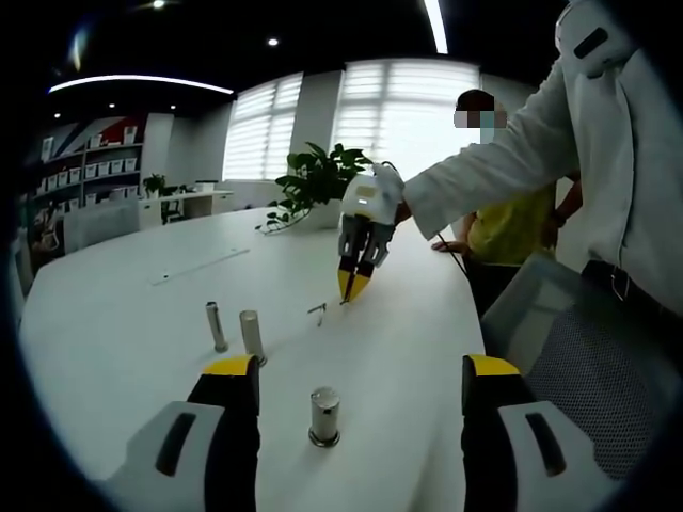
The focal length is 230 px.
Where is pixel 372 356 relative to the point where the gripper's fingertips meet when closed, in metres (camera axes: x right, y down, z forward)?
(0.016, 0.060, 0.143)

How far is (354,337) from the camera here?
0.290 metres

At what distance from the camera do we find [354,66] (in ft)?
7.048

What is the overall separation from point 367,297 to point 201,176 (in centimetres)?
492.1

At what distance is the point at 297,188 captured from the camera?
837 mm

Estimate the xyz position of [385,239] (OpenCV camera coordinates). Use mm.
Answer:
(43, -31, 329)

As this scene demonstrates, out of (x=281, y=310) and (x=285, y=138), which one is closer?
(x=281, y=310)

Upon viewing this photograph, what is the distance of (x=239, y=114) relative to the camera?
3042 mm

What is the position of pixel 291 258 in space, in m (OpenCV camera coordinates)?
(-0.162, -0.004, 0.548)

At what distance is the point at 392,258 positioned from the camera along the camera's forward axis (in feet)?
2.115

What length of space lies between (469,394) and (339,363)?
0.606 ft

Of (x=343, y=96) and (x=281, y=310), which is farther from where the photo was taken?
(x=343, y=96)

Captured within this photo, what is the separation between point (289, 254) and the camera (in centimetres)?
57.8

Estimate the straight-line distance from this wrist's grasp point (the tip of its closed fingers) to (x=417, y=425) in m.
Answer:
0.121

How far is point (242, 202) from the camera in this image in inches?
129.70

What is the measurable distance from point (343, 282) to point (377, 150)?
2406mm

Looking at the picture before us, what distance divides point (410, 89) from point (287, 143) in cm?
182.9

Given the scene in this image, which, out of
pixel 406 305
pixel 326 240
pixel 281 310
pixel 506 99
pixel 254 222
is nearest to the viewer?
pixel 281 310

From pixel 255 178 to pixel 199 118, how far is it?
2.736 m

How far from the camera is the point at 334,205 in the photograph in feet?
2.821

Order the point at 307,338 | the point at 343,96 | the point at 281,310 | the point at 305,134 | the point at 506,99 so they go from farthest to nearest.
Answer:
1. the point at 305,134
2. the point at 343,96
3. the point at 506,99
4. the point at 281,310
5. the point at 307,338

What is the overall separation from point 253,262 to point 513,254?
74.1 cm

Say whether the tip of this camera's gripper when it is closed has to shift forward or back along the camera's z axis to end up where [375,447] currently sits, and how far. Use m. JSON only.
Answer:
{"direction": "forward", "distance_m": 0.025}

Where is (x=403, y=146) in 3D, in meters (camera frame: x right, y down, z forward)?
(0.522, -1.261, 2.240)

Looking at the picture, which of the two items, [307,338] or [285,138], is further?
[285,138]

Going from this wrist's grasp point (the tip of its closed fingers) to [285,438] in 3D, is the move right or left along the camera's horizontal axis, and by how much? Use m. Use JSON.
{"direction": "left", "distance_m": 0.063}

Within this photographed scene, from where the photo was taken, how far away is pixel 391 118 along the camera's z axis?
220.5cm
